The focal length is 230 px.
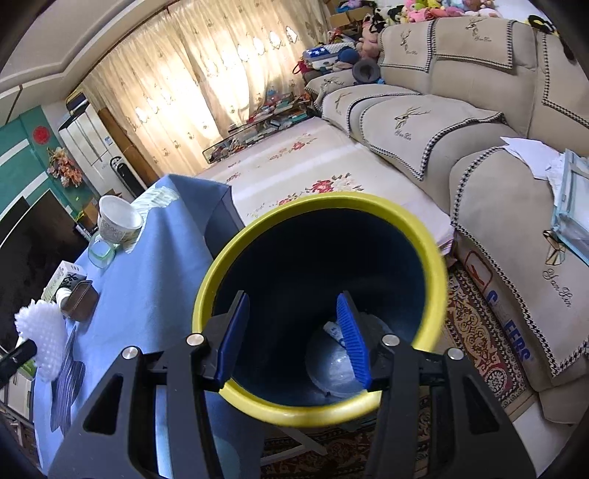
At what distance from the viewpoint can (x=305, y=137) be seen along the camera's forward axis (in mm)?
1762

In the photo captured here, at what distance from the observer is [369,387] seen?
0.06m

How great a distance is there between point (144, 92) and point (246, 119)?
4.511 feet

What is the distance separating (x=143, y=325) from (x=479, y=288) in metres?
0.93

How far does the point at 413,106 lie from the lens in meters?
0.79

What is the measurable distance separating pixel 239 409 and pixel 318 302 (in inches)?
9.14

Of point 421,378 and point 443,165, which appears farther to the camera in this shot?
point 443,165

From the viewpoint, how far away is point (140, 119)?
201.4cm

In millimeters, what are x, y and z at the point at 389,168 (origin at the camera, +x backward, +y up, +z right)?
(-1034, 369, 490)

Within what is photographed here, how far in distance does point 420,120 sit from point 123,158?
8.650 ft

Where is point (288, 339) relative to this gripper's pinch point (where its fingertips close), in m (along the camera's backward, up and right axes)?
(-0.202, -0.118, -0.007)

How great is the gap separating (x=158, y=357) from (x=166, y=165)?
305.0 cm

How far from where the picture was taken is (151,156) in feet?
7.71

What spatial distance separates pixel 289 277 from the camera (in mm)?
305

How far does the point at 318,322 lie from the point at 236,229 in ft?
0.99

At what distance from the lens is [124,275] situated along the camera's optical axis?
0.799 ft

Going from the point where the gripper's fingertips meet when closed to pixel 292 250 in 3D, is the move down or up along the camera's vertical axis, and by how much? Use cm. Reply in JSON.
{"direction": "up", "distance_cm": 2.4}

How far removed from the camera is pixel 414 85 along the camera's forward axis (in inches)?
43.80

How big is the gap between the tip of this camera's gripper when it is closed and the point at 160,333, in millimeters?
130

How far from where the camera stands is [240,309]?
9.9 cm

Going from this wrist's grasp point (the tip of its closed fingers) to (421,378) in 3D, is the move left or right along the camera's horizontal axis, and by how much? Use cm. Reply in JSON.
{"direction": "right", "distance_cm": 4.5}

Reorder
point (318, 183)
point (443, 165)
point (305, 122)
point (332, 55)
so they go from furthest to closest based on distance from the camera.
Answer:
point (305, 122)
point (332, 55)
point (318, 183)
point (443, 165)

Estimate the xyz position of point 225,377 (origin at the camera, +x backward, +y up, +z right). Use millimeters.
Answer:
(-66, -47, -23)

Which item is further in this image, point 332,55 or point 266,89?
point 266,89

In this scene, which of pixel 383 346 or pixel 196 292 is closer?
pixel 383 346

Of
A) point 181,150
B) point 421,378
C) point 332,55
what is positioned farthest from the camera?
point 181,150

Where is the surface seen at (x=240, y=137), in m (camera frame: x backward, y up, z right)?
(-2.258, 1.133, -0.567)
